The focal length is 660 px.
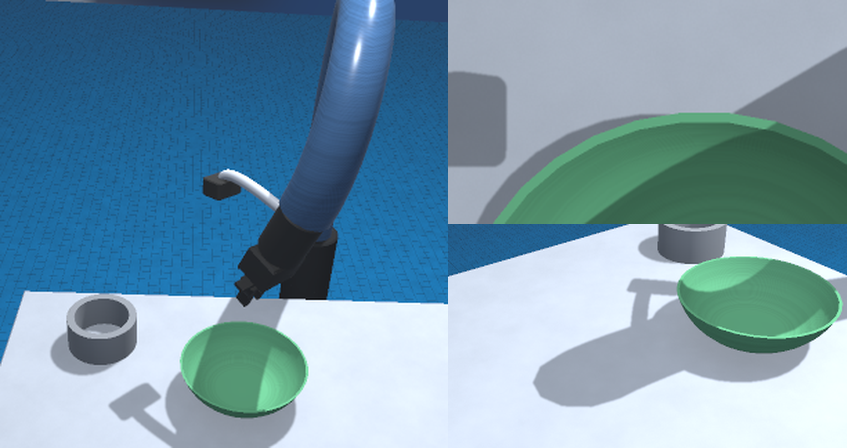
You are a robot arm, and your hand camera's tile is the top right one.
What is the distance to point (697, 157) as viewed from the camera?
0.228 metres

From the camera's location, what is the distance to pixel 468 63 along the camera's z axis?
27.4 centimetres

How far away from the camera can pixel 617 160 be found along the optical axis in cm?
22.5

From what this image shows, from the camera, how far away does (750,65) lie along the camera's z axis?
246 mm

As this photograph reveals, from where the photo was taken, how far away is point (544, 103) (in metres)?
0.267

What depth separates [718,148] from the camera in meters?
0.222
